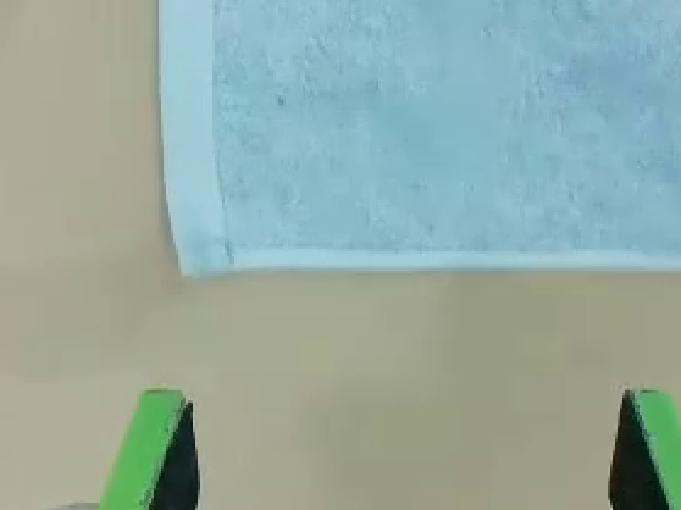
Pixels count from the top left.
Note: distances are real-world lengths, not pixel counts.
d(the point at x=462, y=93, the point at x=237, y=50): 2.8 inches.
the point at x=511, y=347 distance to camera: 12.0 inches.
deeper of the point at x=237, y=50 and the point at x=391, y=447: The point at x=391, y=447.
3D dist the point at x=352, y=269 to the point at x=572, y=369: 3.4 inches.
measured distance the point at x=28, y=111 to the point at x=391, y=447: 6.9 inches.
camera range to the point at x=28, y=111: 11.2 inches.
